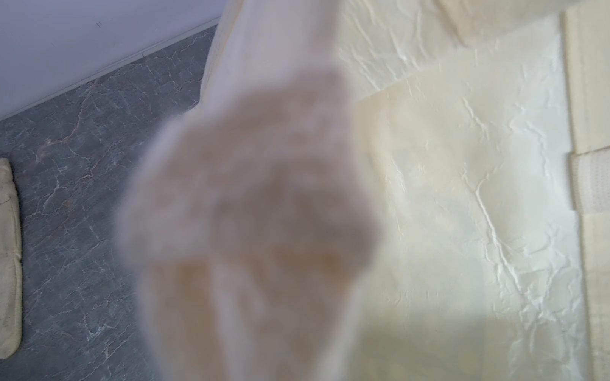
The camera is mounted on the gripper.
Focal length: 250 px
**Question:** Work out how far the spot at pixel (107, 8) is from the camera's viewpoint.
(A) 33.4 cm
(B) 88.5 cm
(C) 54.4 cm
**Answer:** (A)

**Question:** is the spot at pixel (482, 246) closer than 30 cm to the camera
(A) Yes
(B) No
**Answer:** (A)

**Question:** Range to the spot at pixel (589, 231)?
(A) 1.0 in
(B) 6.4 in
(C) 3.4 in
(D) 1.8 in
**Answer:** (B)

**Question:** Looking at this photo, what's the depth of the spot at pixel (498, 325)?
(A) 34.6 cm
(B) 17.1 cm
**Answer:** (B)

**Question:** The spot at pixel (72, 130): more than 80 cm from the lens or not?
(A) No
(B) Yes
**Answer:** (A)

